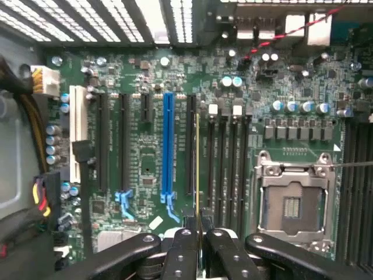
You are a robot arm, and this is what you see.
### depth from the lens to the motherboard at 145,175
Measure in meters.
0.216 meters

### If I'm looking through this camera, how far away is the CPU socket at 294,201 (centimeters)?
21.0 centimeters

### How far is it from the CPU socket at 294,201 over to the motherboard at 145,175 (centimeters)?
14.0 centimeters

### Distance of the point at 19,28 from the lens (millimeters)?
172 millimeters

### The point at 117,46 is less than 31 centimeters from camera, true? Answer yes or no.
Yes

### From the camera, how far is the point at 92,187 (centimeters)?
21.9 centimeters

